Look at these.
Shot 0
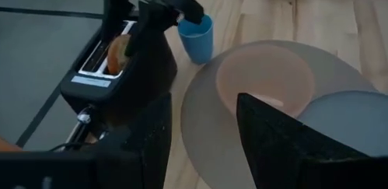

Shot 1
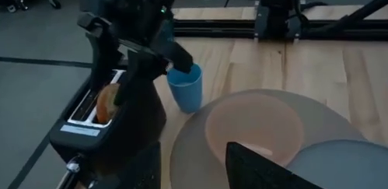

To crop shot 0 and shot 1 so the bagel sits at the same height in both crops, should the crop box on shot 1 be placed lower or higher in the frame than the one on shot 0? lower
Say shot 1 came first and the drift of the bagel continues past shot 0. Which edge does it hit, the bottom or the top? the top
